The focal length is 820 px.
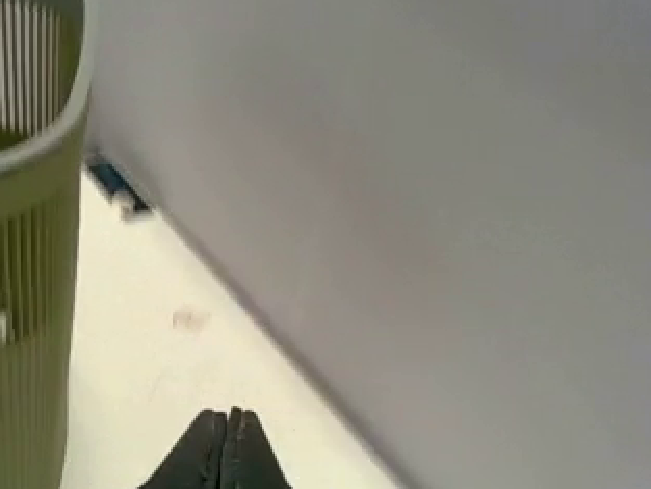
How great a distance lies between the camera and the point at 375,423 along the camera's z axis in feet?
2.014

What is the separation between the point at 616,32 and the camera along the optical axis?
1.287 feet

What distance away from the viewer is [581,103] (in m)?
0.414

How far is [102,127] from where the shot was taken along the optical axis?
2.906ft

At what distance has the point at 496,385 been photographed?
50.2cm

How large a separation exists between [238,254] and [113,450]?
217 millimetres

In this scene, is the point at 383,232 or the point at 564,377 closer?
the point at 564,377

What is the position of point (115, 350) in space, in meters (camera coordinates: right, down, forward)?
(-0.173, 0.087, 0.656)

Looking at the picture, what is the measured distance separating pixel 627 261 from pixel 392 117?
0.580 ft

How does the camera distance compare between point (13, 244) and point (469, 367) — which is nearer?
point (13, 244)

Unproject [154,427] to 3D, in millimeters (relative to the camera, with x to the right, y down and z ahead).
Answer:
(-129, 138, 599)

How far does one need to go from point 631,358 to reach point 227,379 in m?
0.334

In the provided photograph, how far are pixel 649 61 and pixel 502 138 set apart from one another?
9.3 cm

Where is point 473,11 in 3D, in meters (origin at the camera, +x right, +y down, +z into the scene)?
(0.077, -0.122, 0.455)

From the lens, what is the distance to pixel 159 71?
0.752 meters

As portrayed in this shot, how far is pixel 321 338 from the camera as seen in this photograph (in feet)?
2.114

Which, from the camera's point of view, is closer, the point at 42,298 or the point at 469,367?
the point at 42,298

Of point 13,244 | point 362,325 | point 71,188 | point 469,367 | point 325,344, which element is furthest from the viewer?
point 325,344

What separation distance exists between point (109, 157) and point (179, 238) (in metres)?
0.162

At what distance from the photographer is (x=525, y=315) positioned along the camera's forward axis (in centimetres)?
47.2

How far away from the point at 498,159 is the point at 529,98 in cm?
3.9

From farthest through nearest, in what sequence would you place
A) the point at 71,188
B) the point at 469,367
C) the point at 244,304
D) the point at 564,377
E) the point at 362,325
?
1. the point at 244,304
2. the point at 362,325
3. the point at 469,367
4. the point at 564,377
5. the point at 71,188

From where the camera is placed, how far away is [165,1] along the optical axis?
71.2 centimetres
